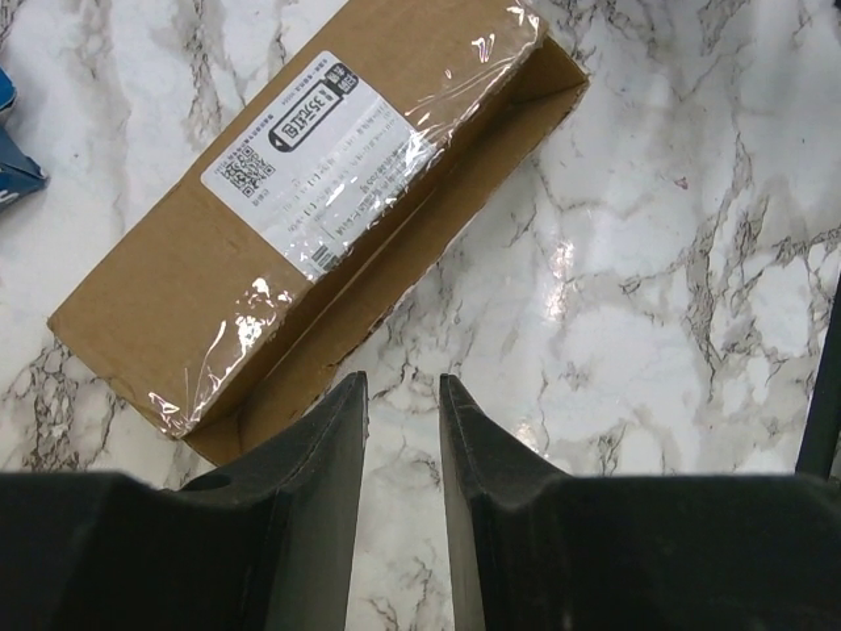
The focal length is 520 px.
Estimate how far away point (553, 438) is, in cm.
28.6
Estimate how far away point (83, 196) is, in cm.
27.3
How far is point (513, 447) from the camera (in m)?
0.090
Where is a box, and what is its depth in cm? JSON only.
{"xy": [220, 289], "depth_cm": 20.2}
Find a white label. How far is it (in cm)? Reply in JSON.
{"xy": [329, 157], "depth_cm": 20.8}
